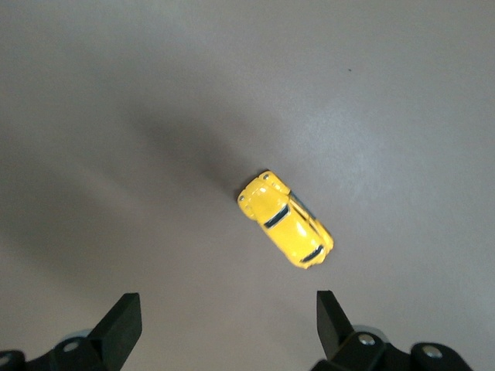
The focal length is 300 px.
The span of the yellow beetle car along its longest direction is 4.0 in.
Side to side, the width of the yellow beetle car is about 1.7 in.
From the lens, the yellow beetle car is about 10.9 in away.
